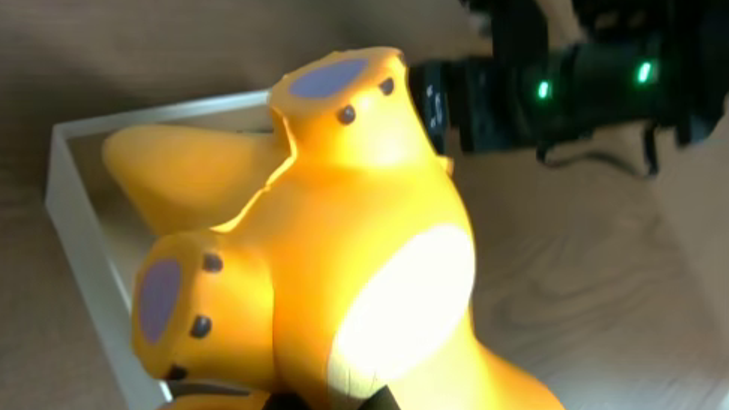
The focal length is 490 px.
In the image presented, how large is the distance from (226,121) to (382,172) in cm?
25.4

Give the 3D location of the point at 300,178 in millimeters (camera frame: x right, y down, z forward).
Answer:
(-11, -4, 81)

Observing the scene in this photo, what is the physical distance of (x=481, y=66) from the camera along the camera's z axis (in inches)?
12.79

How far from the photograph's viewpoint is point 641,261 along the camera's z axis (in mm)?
727

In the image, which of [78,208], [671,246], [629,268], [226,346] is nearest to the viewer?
[226,346]

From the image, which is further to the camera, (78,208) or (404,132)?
(78,208)

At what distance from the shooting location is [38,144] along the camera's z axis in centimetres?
31.7

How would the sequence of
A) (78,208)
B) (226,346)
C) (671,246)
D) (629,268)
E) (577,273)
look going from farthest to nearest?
(671,246)
(629,268)
(577,273)
(78,208)
(226,346)

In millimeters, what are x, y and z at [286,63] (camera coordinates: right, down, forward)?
(-77, -138, 475)

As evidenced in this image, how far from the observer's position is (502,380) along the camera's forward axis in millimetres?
116

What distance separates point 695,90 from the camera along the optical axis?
251 millimetres

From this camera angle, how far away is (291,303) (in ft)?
0.239

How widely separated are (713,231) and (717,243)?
2.1 cm

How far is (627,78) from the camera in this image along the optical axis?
0.264 metres

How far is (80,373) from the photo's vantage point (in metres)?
0.281

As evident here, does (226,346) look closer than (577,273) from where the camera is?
Yes

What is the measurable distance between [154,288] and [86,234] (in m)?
0.201

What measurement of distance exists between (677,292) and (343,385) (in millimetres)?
835

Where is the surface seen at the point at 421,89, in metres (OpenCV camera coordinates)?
(0.036, -0.076, 0.324)

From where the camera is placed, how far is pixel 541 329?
54.5cm

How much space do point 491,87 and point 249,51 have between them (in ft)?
0.786

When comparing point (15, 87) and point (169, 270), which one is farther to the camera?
point (15, 87)

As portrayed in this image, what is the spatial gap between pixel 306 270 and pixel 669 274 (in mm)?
836
